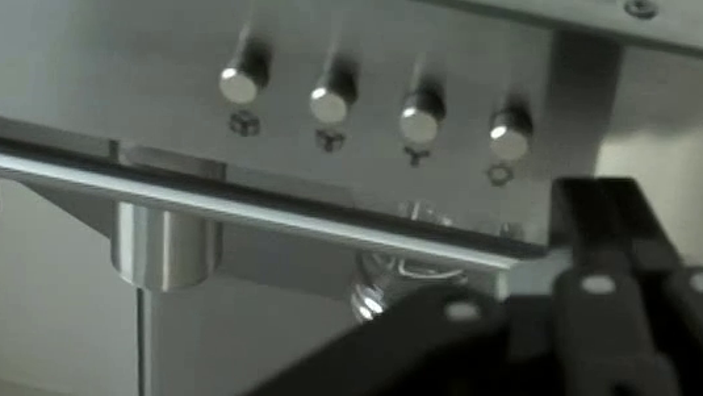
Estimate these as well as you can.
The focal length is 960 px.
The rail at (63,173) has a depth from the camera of 23.3 cm.
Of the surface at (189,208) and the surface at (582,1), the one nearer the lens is the surface at (582,1).
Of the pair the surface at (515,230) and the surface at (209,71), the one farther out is the surface at (515,230).
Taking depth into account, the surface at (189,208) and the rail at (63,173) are 3.1 cm apart.
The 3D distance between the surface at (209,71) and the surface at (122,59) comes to 1.7 cm.
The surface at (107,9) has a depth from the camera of 18.1 cm.
